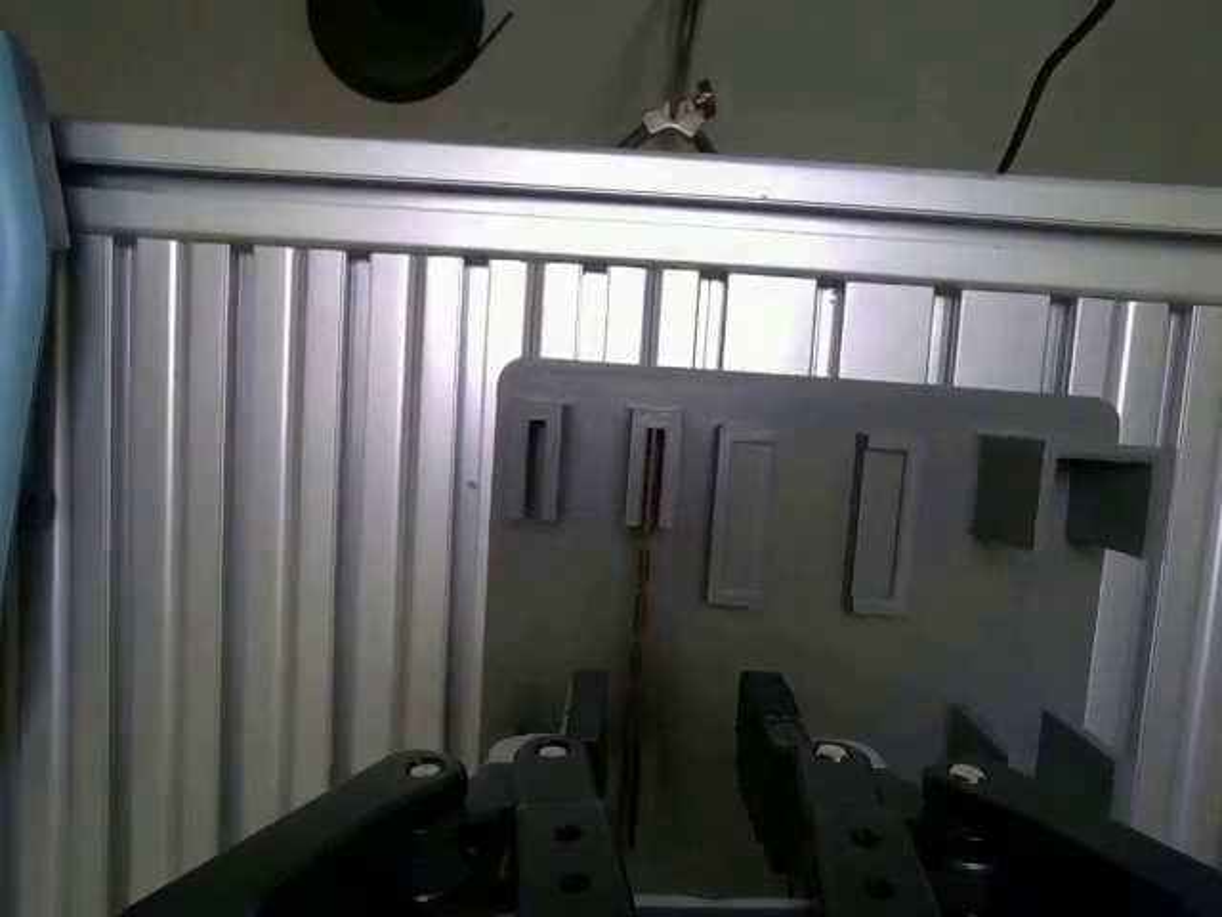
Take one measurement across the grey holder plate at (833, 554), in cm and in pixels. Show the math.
True span ≈ 20.5 cm
Edges: (487, 619), (1089, 656)
Span in the image = sqrt((1089 - 487)^2 + (656 - 619)^2) = 603 px
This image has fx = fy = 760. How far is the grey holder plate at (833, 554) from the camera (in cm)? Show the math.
Depth = focal length * true span / span in the image = 760 * 20.5 / 603 = 25.8 cm
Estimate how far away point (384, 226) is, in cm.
25.0
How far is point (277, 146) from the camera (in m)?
0.25
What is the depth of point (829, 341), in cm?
25.3
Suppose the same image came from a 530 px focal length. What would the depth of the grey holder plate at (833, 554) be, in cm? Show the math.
Depth = focal length * true span / span in the image = 530 * 20.5 / 603 = 18.0 cm
